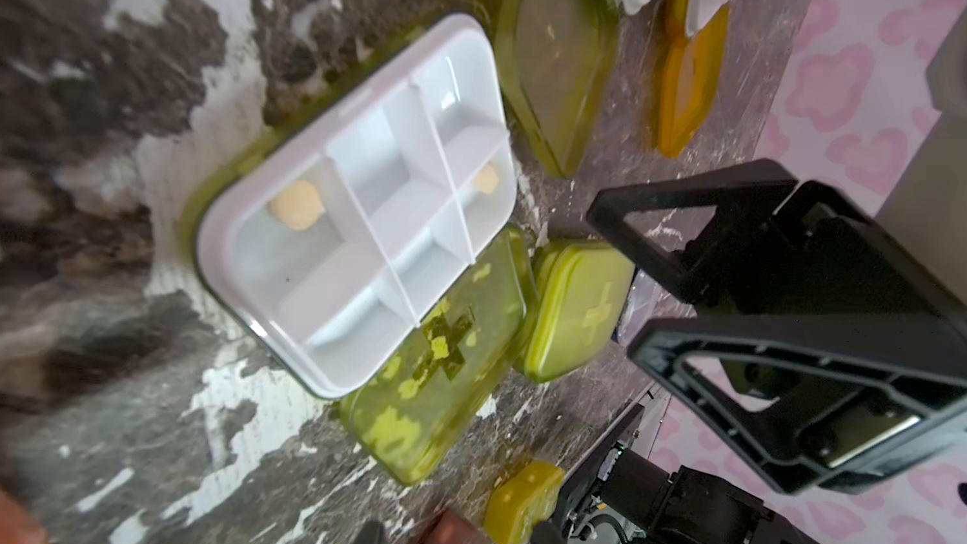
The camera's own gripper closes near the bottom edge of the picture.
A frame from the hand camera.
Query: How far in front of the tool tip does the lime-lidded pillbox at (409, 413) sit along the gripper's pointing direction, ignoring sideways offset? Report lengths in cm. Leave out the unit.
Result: 7.9
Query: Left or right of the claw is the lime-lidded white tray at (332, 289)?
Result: left
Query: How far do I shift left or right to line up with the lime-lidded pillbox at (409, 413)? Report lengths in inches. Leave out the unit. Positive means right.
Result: -0.8
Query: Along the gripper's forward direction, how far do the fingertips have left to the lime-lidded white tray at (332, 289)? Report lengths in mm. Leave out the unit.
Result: 36
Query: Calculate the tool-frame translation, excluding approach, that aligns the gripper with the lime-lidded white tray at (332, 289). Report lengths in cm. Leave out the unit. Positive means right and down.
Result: [-3.1, -4.1]
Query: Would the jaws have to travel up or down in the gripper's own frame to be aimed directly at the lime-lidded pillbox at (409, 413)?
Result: down
